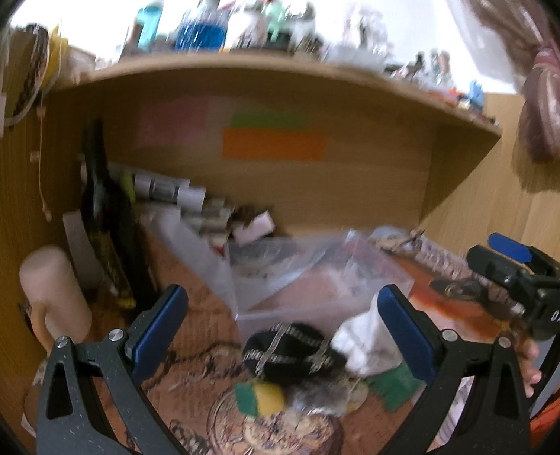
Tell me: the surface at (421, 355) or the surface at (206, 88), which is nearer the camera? the surface at (421, 355)
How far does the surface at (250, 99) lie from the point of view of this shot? 38.6 cm
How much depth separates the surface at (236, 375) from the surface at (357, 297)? 4.0 cm
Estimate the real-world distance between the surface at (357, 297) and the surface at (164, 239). 27.7 cm
